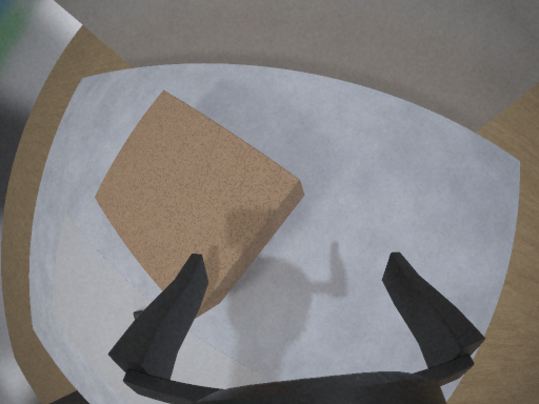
- For the box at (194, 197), what's the left/right correction for the gripper? Use inches.
- left by 3.0 in
- Horizontal and vertical move so the jaws point at point (321, 342)? Use inches.
- right by 1.3 in / down by 5.1 in
- Give the up/down error between the gripper's forward axis and the box, measured in the wrist camera view. Use inches.
- up by 0.5 in
- If the hand keeps moving straight where it points, how far until the fingertips are level with point (321, 342)? Use inches.
- 1.4 in
- lateral delta fingertips to point (479, 122)
Use inches.
- right by 14.4 in
